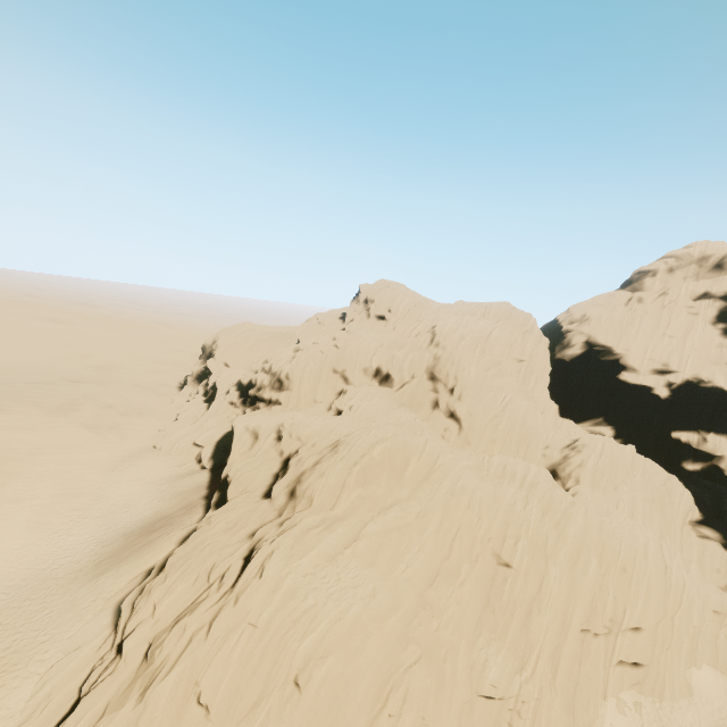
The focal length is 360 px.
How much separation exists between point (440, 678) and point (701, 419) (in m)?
42.7

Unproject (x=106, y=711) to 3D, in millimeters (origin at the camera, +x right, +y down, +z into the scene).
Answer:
(-10927, 14786, 15438)

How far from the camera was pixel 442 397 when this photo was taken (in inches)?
1594

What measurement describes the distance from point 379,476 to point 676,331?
44.6 m

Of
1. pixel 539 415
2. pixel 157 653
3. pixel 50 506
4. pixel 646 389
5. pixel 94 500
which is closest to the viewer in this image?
pixel 157 653

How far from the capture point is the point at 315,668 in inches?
589

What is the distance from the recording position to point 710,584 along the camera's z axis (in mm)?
33031

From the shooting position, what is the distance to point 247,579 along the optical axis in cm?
1794

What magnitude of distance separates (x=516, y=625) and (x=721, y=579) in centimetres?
2647

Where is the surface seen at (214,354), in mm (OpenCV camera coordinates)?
(-27636, -1576, 67250)

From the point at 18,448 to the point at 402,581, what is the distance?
130 ft

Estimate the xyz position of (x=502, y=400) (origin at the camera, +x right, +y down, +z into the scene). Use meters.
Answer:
(14.97, 3.97, 39.09)

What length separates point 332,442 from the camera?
28016 mm

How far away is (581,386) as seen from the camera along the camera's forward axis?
50000 mm

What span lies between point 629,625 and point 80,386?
79.7 metres

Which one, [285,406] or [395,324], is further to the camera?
[395,324]

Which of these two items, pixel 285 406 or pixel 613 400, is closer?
pixel 285 406

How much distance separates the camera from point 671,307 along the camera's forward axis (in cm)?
4772

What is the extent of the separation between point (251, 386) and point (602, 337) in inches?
1833

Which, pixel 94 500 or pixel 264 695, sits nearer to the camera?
pixel 264 695

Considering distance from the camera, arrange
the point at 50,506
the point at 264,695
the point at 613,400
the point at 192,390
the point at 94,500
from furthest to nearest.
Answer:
the point at 192,390, the point at 613,400, the point at 94,500, the point at 50,506, the point at 264,695

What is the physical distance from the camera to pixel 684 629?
28609 millimetres

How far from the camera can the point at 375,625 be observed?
16609 mm
